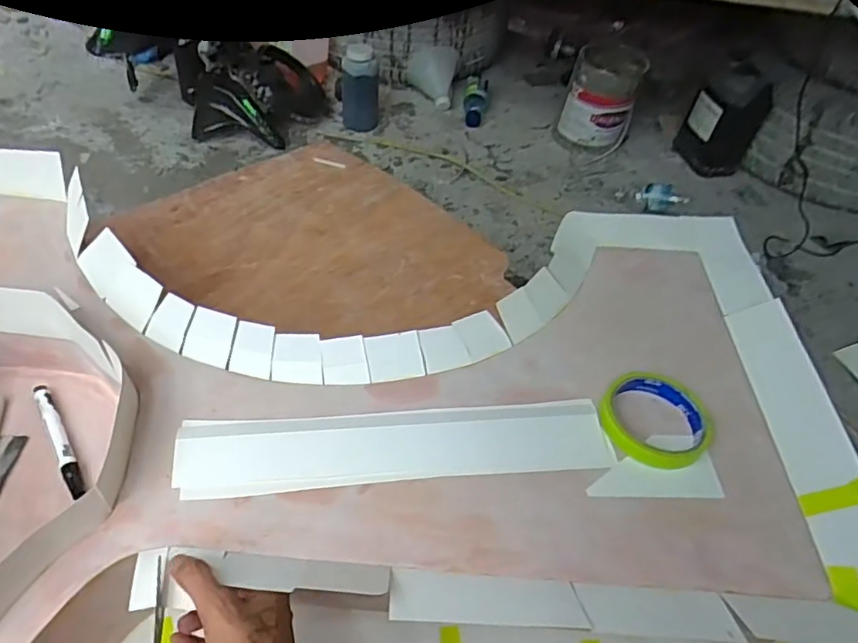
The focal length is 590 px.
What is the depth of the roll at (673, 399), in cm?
50.7
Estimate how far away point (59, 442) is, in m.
0.57
